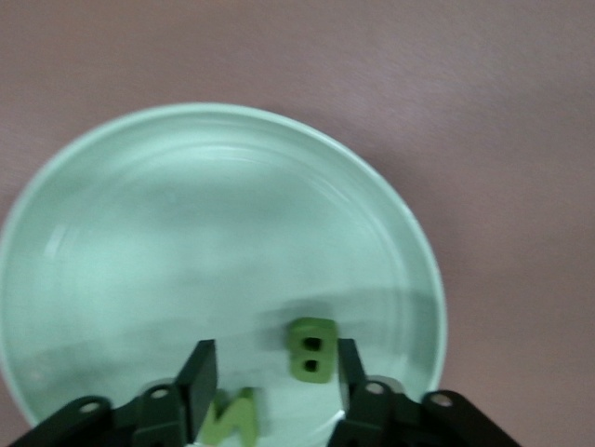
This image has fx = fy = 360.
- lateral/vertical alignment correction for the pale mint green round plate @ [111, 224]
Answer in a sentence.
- Slide 7.7 centimeters left and 5.9 centimeters up.
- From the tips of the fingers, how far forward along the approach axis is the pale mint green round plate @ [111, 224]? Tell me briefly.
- Around 1.1 centimeters to go.
